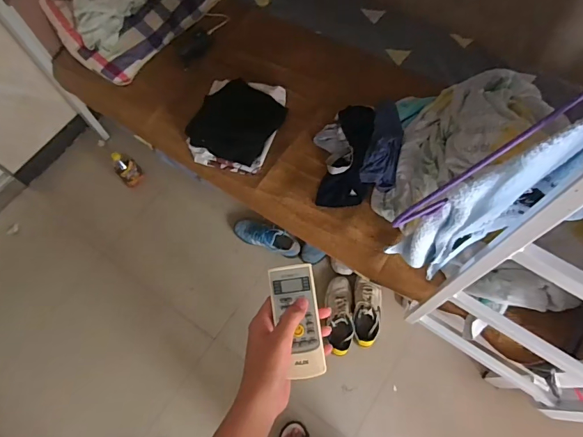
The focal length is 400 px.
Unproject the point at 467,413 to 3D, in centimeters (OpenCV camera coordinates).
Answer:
(61.0, 67.6, 137.0)

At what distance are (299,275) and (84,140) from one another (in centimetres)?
184.9

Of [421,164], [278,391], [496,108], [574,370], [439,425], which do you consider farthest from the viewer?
[439,425]

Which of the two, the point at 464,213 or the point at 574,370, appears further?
the point at 574,370

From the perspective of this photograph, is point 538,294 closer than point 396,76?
Yes

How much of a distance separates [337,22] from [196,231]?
105.6 cm

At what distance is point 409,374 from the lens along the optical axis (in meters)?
1.414

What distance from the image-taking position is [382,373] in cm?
143.1

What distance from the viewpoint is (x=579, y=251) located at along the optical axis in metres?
0.970

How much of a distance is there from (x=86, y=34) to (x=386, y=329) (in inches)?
59.46

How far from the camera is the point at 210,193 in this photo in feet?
5.869

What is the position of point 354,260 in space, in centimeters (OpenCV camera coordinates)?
(19.1, 12.8, 120.8)

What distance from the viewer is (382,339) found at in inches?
57.16

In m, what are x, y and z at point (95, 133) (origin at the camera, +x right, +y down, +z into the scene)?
(-0.952, -0.412, 1.945)

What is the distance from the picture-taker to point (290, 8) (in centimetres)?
155.1

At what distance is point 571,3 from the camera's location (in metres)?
1.396

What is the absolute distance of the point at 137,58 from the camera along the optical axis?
1.487 m

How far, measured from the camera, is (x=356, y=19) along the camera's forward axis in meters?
1.482

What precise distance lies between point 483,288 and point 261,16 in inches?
50.32

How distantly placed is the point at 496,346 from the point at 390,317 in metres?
0.450

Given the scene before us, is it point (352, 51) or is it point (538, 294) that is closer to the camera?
point (538, 294)

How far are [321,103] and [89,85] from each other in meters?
0.952

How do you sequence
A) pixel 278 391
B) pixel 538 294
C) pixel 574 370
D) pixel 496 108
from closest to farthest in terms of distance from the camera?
1. pixel 278 391
2. pixel 574 370
3. pixel 538 294
4. pixel 496 108
